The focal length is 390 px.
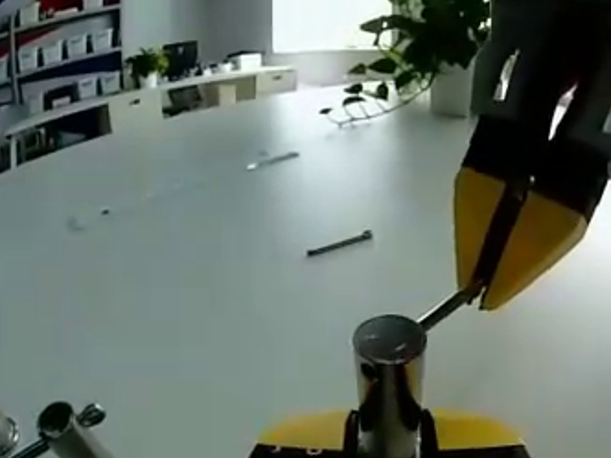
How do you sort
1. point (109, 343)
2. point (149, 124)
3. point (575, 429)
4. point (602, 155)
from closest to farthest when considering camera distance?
point (602, 155) → point (575, 429) → point (109, 343) → point (149, 124)

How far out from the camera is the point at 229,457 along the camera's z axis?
0.133 metres

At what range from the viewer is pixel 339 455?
0.080 m

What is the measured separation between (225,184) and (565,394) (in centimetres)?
37.3

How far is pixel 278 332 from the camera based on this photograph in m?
0.200

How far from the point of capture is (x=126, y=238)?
1.050ft

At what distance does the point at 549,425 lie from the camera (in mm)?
122

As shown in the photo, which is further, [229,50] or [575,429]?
[229,50]

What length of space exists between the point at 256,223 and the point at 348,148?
0.806 ft

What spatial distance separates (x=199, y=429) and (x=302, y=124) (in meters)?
0.613

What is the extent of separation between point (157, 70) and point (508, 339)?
3.472 metres

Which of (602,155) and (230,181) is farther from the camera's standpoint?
(230,181)

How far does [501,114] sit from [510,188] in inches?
1.08

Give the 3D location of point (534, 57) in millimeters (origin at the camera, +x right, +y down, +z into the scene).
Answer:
(81, -64, 114)

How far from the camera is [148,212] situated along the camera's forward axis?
369 mm

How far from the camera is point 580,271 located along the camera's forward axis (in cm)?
21.6

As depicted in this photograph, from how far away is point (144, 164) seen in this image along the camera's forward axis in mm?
541

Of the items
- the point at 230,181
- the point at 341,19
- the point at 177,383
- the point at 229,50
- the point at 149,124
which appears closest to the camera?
the point at 177,383

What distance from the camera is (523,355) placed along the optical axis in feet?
0.528

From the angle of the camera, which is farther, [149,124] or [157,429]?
[149,124]

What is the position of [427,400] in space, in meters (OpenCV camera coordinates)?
(0.050, 0.073, 0.149)

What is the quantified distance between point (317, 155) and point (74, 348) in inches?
14.96

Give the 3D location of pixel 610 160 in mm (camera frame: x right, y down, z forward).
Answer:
(94, -23, 94)
